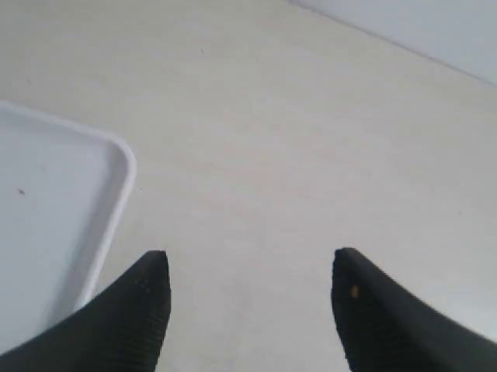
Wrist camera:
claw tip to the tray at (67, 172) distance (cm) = 21.3
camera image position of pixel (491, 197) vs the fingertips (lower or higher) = higher
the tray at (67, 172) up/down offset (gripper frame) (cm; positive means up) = -2.6
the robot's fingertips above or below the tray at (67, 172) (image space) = below
